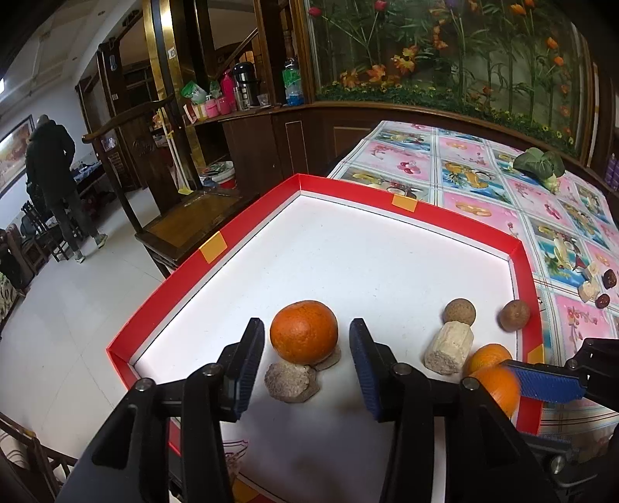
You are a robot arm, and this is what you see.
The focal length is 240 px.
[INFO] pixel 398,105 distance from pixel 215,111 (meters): 1.22
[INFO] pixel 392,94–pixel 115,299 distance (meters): 2.11
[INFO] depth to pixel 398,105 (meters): 0.99
